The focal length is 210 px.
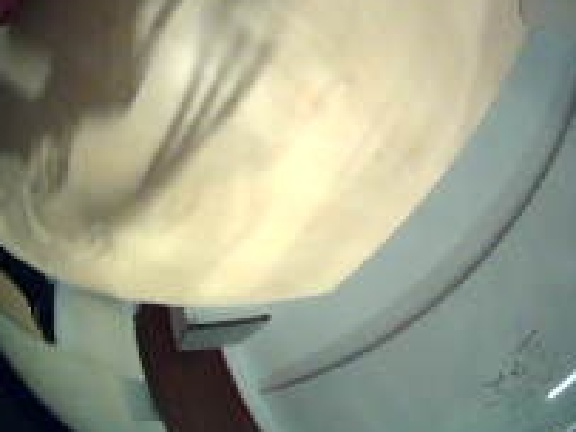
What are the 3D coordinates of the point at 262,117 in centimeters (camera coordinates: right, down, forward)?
(-1.4, -4.7, 9.8)

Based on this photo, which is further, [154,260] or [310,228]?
[310,228]

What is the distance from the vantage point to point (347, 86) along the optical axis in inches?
3.93

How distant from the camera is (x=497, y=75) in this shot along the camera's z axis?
0.154 meters

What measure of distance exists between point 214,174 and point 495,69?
1.086ft

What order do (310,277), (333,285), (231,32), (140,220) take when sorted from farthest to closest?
(333,285)
(310,277)
(140,220)
(231,32)

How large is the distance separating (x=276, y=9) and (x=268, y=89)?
3.7cm

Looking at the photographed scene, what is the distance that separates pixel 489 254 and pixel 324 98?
741mm

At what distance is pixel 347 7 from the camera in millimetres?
64

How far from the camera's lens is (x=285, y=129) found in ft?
0.355

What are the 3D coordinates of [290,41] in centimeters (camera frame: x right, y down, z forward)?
(-0.1, -7.5, 7.2)

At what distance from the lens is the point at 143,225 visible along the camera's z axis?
126mm

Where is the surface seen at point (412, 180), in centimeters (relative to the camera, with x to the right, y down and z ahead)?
(14.4, -3.2, 22.1)

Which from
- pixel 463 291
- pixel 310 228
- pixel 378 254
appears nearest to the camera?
pixel 310 228

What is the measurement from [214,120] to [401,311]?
0.845 metres

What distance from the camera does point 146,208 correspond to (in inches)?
4.60

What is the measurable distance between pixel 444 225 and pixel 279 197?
0.688 m

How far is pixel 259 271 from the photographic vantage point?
0.220 meters

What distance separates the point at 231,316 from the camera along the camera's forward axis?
3.149 ft

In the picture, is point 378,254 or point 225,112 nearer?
point 225,112

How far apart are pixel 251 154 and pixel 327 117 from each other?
49mm

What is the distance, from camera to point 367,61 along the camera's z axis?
9.1 centimetres

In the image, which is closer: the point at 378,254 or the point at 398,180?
the point at 398,180
